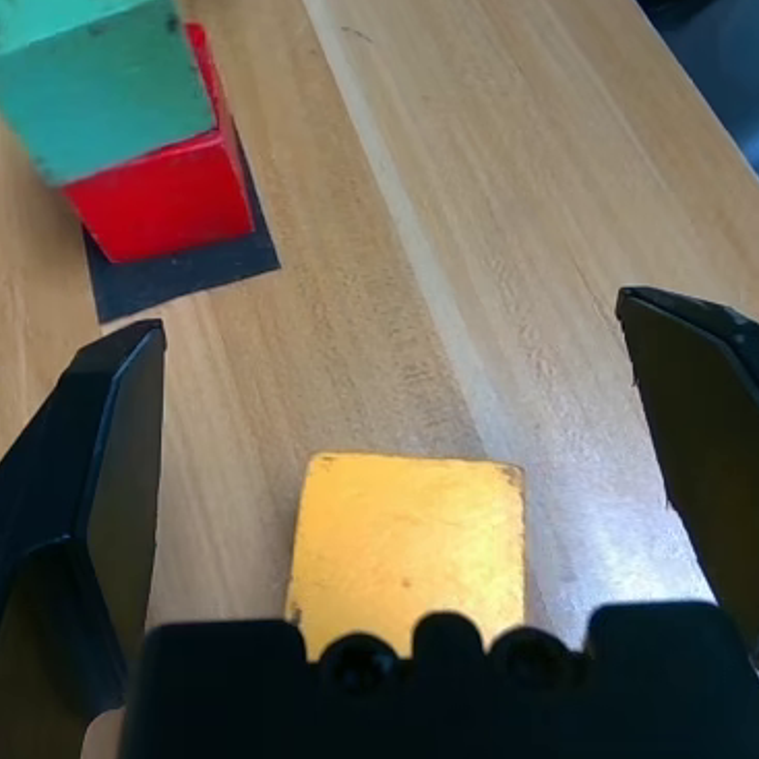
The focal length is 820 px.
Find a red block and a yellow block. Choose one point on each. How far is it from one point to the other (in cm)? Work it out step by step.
Red block: pixel (172, 201), depth ~ 20.0 cm
Yellow block: pixel (406, 538), depth ~ 13.8 cm
Offset across the image ~ 8.1 cm
Depth offset = 20.0 - 13.8 = 6.2 cm
Distance = sqrt(offset across the image**2 + depth offset**2) = sqrt(8.1**2 + 6.2**2) = 10.2 cm
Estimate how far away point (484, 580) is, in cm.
13.3
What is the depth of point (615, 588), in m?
0.165
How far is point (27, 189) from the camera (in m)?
0.235
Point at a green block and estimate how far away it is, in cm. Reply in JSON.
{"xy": [79, 56], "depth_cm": 15.7}
